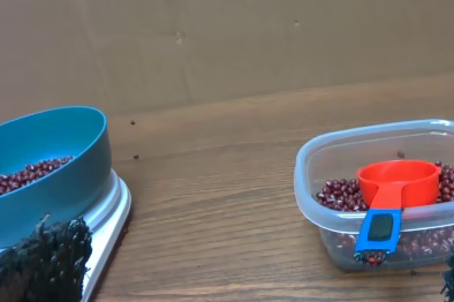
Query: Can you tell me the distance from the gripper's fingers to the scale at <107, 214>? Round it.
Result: Estimated at 32 cm.
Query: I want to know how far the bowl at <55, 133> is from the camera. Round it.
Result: It's 43 cm away.
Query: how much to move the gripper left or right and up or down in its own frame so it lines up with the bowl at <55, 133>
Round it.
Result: The sideways and vertical offset from the gripper's axis to the bowl at <55, 133> is 25 cm to the left and 14 cm down.
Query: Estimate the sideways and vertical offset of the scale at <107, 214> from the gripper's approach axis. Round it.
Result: Go 16 cm to the left and 18 cm down.
